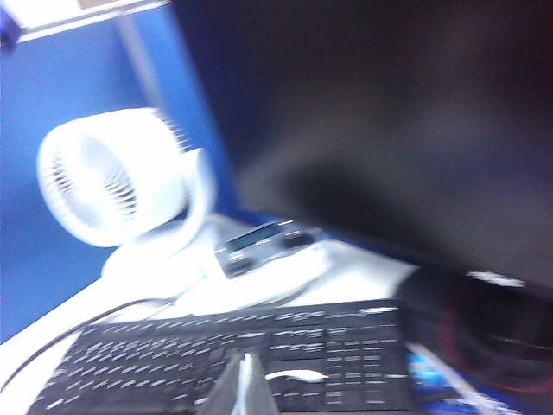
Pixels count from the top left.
What planar move lines the claw up with the keyboard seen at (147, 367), no forward motion? Measure in inches.
=> left 6.1, down 12.9
Compared with the jaws, is the big dark monitor on the left or the right?
=> right
Along the approach direction, how far is the big dark monitor past the fingertips? Measure in inches.
=> 8.9
what's the forward distance to the keyboard from the fingertips along the gripper's axis
Measure in inches.
=> 9.3
